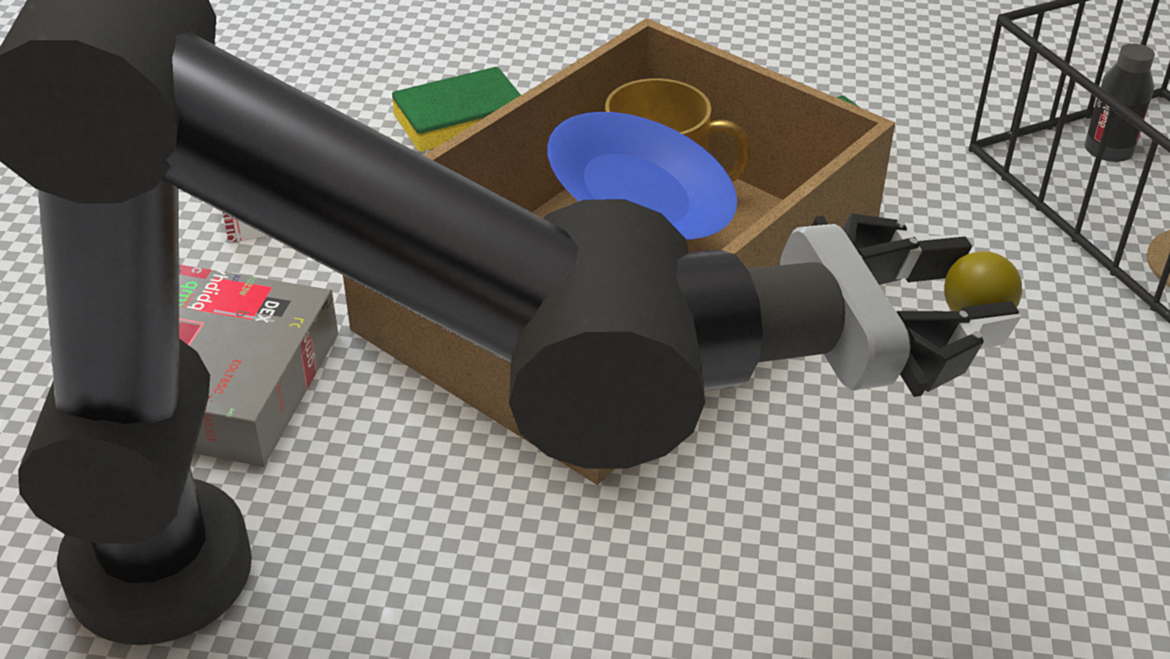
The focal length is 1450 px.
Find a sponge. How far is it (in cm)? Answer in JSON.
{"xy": [450, 105], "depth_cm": 137.1}
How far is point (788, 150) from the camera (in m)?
1.266
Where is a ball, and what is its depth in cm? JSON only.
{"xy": [982, 281], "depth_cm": 79.9}
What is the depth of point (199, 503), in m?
0.958
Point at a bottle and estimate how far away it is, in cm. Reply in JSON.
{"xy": [1129, 91], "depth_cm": 130.5}
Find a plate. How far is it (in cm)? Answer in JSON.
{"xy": [643, 170], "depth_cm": 117.8}
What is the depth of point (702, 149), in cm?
119.8
